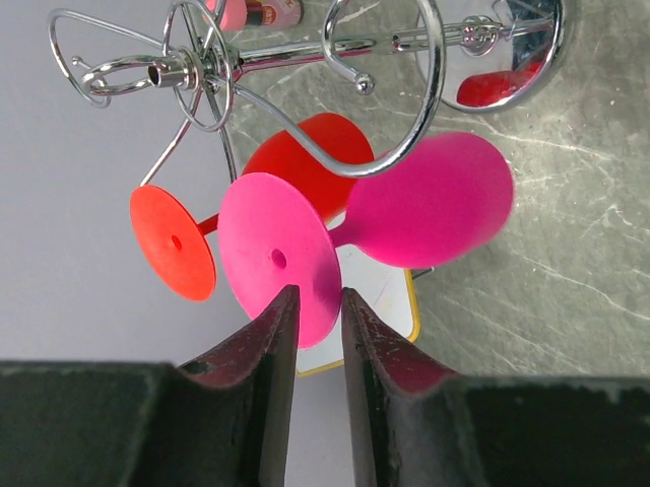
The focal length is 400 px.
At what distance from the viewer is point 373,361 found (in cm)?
8.2

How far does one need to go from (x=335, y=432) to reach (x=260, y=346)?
1.832 feet

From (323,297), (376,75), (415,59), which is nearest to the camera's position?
(323,297)

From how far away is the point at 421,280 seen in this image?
0.558m

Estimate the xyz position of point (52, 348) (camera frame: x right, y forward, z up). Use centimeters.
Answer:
(-38.7, 56.0, -14.6)

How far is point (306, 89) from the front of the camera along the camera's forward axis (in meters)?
0.566

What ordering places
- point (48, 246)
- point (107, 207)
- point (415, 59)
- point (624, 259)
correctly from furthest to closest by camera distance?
point (107, 207)
point (48, 246)
point (415, 59)
point (624, 259)

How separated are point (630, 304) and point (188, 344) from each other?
64.0 centimetres

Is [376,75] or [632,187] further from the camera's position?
[376,75]

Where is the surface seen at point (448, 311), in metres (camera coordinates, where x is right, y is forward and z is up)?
(0.172, 0.548, -0.091)

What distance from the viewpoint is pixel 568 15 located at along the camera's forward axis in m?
0.330

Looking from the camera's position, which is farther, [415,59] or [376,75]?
[376,75]

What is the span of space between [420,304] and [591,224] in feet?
0.826

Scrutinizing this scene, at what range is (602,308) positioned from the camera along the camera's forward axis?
1.333 ft

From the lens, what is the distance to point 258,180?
15.7 cm

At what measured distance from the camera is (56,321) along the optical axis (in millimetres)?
562

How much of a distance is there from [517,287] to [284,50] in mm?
394

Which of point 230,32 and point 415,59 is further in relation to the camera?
point 230,32

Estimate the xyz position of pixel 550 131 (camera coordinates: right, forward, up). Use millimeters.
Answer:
(216, 375, 109)

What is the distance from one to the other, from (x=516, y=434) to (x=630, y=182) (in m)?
0.412

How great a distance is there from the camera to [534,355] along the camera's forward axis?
482 millimetres

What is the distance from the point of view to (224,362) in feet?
0.264
